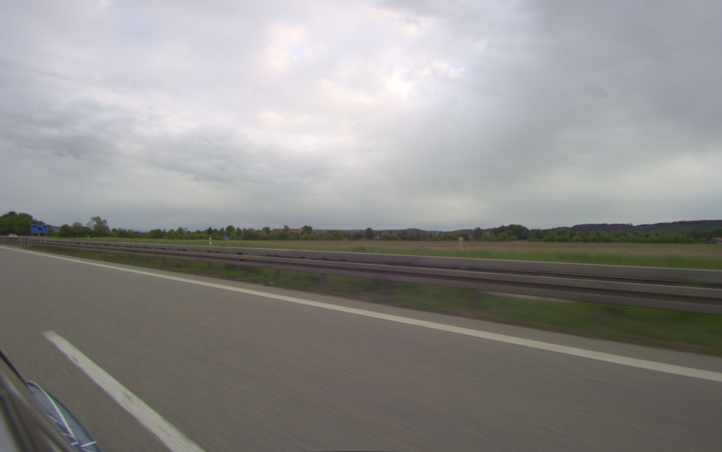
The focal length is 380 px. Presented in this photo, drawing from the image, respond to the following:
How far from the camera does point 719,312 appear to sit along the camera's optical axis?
4515mm

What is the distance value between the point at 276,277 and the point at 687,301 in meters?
9.45

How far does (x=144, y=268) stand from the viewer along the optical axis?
15.4 m

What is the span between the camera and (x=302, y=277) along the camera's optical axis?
10.7 m

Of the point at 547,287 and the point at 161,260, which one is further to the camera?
the point at 161,260

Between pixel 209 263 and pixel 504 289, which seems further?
pixel 209 263

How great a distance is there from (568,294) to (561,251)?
60.8 ft

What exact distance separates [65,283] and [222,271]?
443 cm

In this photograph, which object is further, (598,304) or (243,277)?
(243,277)

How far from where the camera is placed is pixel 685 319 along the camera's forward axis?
18.2 ft

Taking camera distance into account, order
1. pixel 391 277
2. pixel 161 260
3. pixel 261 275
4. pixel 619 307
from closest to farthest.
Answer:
1. pixel 619 307
2. pixel 391 277
3. pixel 261 275
4. pixel 161 260

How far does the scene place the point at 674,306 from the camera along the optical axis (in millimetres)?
4795

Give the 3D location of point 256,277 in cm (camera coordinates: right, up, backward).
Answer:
(-299, -155, -1130)

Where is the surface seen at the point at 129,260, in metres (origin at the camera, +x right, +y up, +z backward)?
(-11.29, -1.73, -18.76)

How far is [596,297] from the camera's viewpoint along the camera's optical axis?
5.34m

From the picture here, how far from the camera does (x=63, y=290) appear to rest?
9815mm

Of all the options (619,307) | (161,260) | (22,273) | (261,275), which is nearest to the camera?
(619,307)

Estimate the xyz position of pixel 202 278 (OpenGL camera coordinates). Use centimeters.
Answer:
(-483, -166, -1188)

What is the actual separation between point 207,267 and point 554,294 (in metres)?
11.4

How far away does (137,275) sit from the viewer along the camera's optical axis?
12832 mm

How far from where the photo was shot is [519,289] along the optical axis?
6055 mm

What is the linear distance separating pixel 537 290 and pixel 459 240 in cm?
1885

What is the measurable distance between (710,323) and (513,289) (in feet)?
8.57
